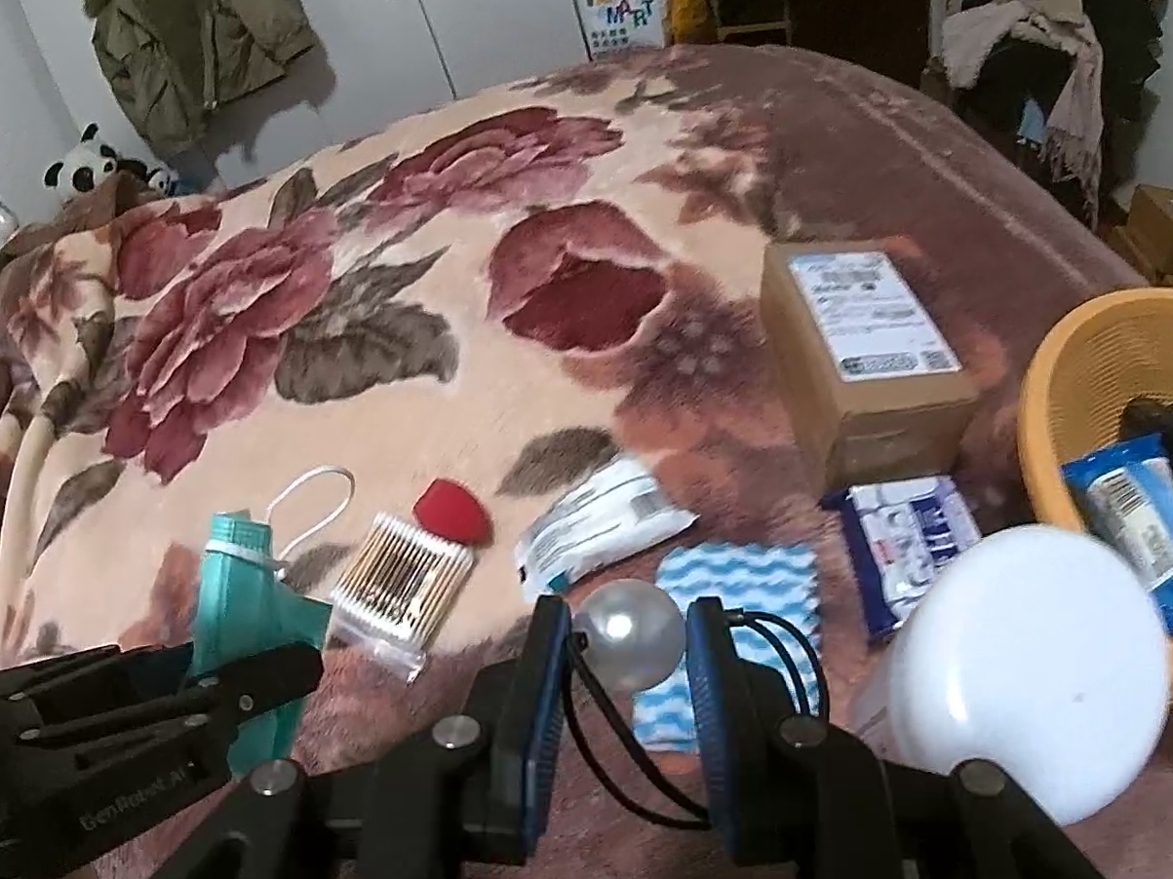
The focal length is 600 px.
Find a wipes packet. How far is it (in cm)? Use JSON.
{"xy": [602, 526], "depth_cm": 32.9}
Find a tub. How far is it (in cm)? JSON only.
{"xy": [1026, 665], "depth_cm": 13.8}
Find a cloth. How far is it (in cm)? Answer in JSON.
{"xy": [743, 570], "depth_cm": 30.0}
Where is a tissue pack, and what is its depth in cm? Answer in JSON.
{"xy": [909, 536], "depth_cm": 29.7}
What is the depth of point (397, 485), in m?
0.411
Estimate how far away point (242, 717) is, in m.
0.141
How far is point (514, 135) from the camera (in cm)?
80.5
